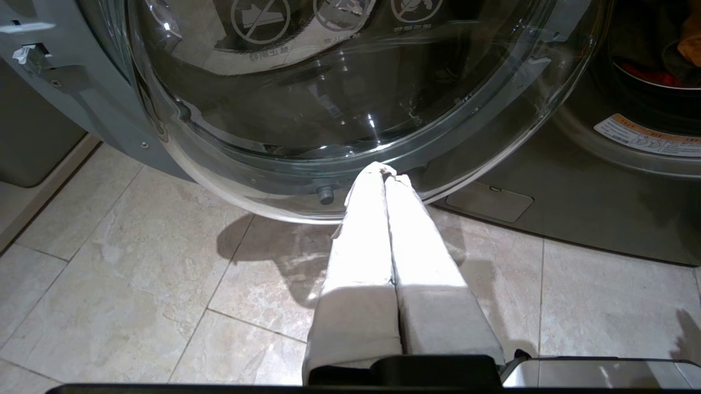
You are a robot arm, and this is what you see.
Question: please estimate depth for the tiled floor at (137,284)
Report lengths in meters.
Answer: 0.743

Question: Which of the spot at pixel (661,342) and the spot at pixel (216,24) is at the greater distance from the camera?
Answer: spot at pixel (661,342)

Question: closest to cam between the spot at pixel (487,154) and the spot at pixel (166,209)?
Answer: spot at pixel (487,154)

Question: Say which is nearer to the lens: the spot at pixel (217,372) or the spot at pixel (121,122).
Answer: spot at pixel (121,122)

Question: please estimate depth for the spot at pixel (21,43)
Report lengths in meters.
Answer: 0.251

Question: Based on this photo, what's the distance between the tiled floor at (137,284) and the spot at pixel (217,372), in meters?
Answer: 0.262

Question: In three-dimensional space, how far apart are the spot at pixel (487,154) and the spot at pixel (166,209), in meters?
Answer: 0.761

